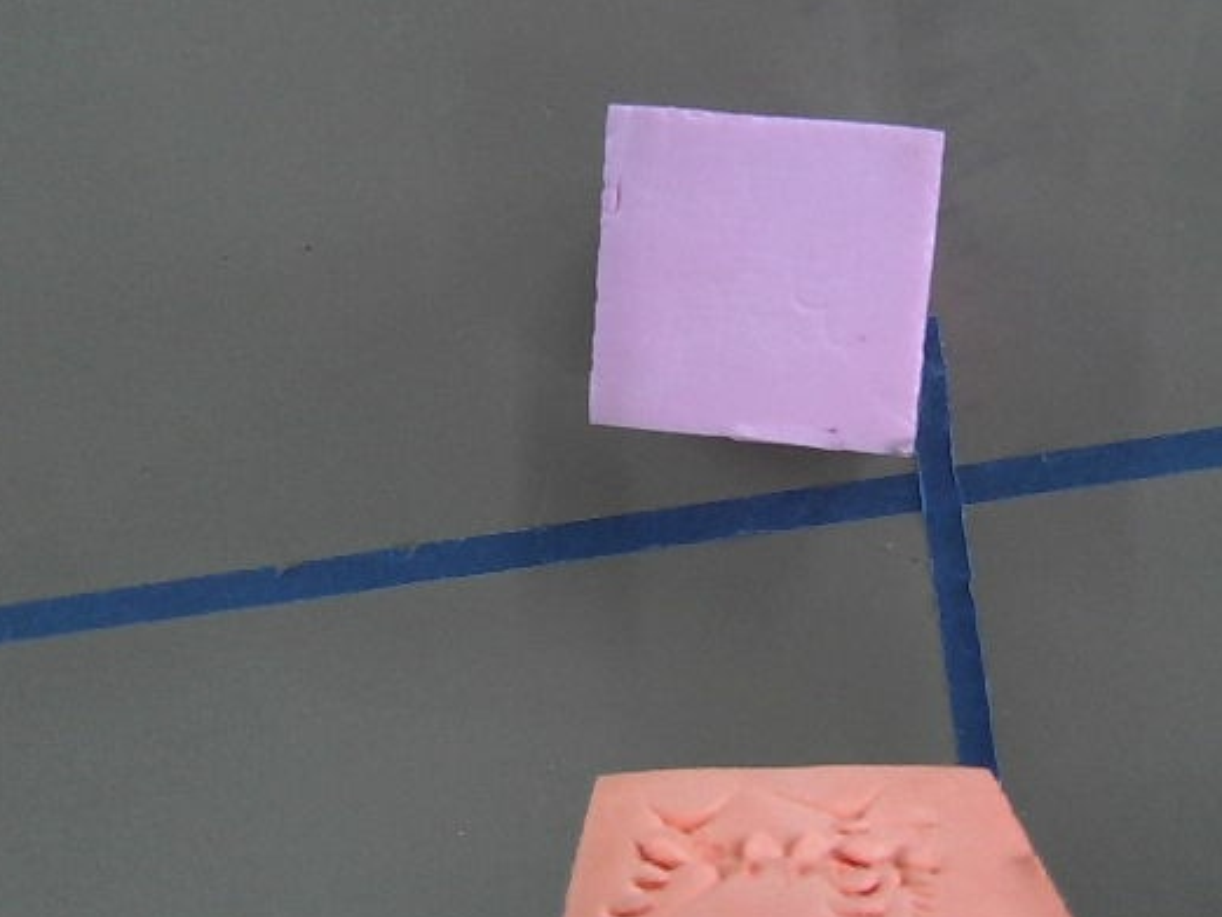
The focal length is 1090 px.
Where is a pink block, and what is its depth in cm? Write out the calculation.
Pixel: (768, 240)
Edges: (599, 265), (927, 292)
Size in pixels = √((927 − 599)² + (292 − 265)²) = 329 px
Real size ≈ 6.0 cm
Distance = focal length × real size / size in pixels = 1090 × 6.0 / 329 = 19.9 cm
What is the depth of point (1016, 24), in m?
0.249
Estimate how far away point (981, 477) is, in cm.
26.2
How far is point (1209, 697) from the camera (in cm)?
26.5
